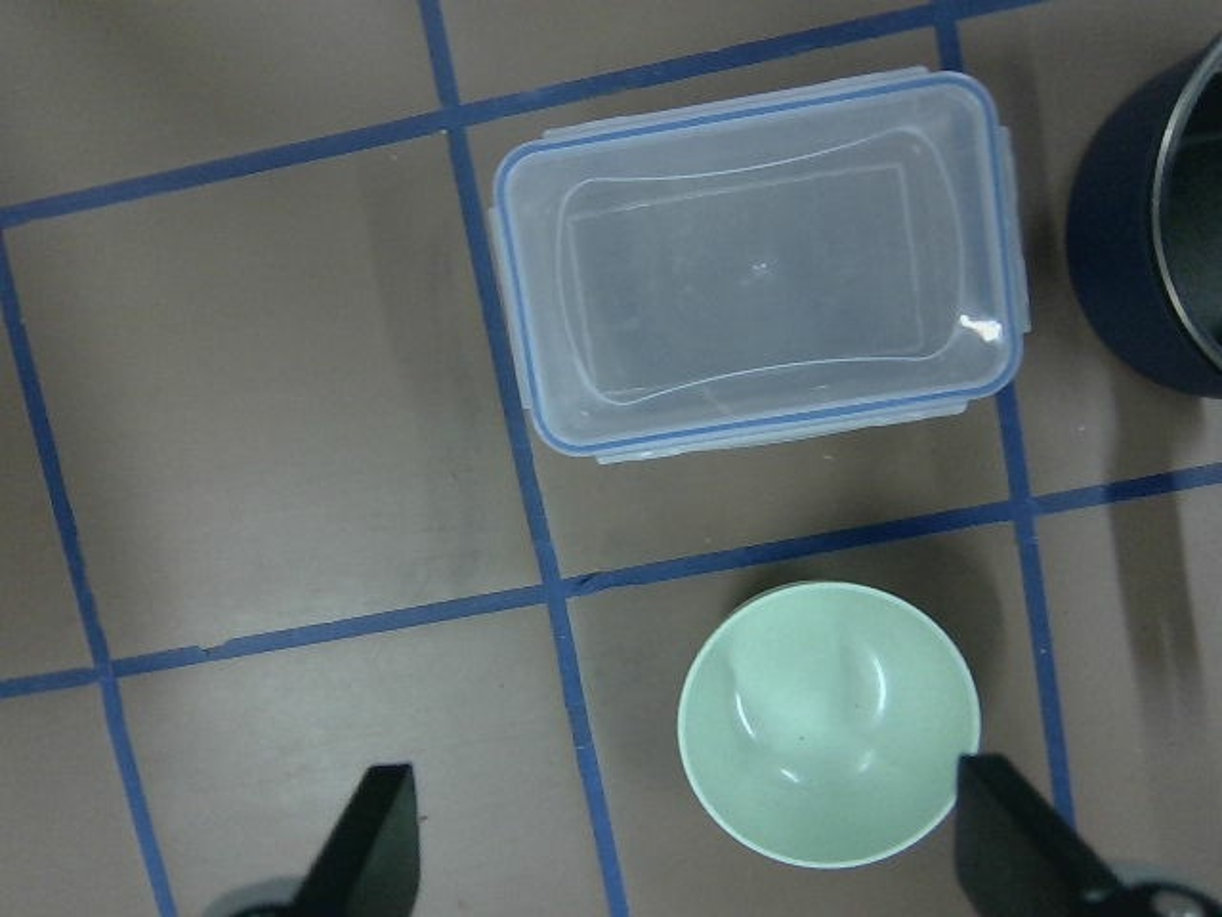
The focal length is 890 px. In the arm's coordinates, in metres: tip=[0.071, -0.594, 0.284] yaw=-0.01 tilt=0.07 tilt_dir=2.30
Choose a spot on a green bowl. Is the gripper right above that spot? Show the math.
Green bowl: pixel (829, 707)
Going straight down, the gripper lands at: (669, 539)
Offset right in the picture: about 0.080 m
Offset up in the picture: about -0.089 m
Picture right, in the arm's axes = (cos(yaw), sin(yaw)) = (cos(-0.01), sin(-0.01)) = (1.000, -0.010)
Picture up, in the arm's axes = (-sin(yaw), cos(yaw)) = (0.010, 1.000)
Move = offset right * picture right + offset up * picture up = 0.080 * (1.000, -0.010) + (-0.089) * (0.010, 1.000) = (0.079, -0.090) m
Target = tip + move = (0.071, -0.594) + (0.079, -0.090) = (0.150, -0.684) m
Distance to move = sqrt(0.079^2 + (-0.090)^2) = 0.120 m
Lined up (within 0.02 m)? 0.120 >= 0.02, so no
